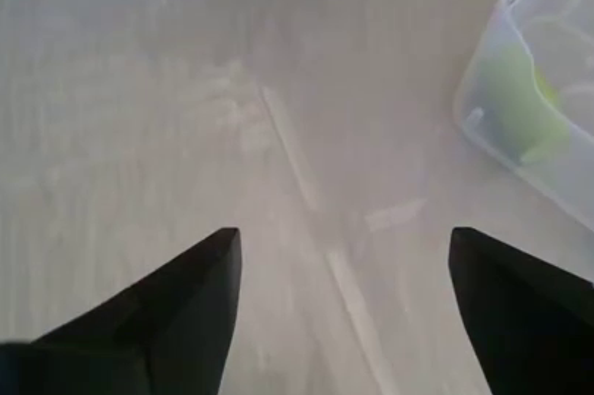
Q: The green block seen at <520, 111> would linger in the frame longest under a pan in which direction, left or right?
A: Right
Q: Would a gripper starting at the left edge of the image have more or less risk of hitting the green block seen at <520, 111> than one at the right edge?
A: Less
